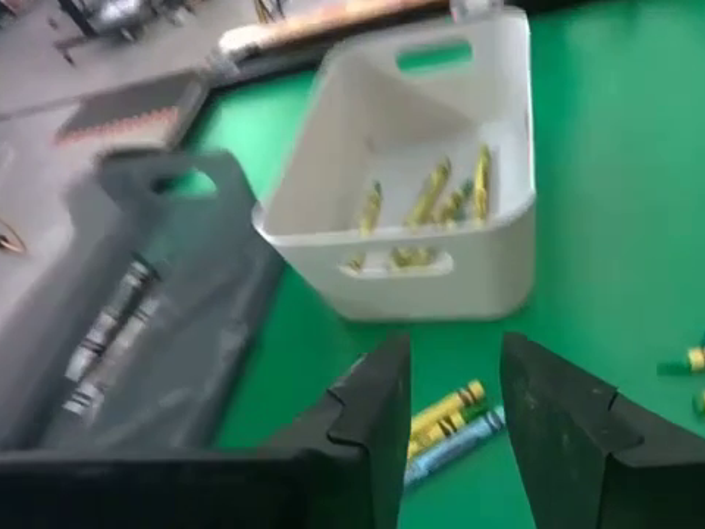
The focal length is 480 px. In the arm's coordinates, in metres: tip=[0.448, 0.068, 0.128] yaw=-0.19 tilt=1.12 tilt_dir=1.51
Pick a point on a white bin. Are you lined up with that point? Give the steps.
White bin: at (505, 191)
Going straight down, the gripper lands at: (519, 513)
Offset right in the image ≈ 0.021 m (as if seen from straight overhead; perspective puts the point's pixel left of the landing spot)
Offset up in the image ≈ 0.191 m
Image right, in the arm's axes = (cos(yaw), sin(yaw)) = (cos(-0.19), sin(-0.19)) = (0.982, -0.189)
Image up, in the arm's axes = (-sin(yaw), cos(yaw)) = (0.189, 0.982)
Move = offset right × image right + offset up × image up = 0.021 × (0.982, -0.189) + 0.191 × (0.189, 0.982) = (0.057, 0.184) m
New position = tip + move = (0.448, 0.068) + (0.057, 0.184) = (0.505, 0.252) m
Distance to move = √(0.057² + 0.184²) = 0.193 m
Lined up (within 0.02 m)? 0.193 ≥ 0.02, so no
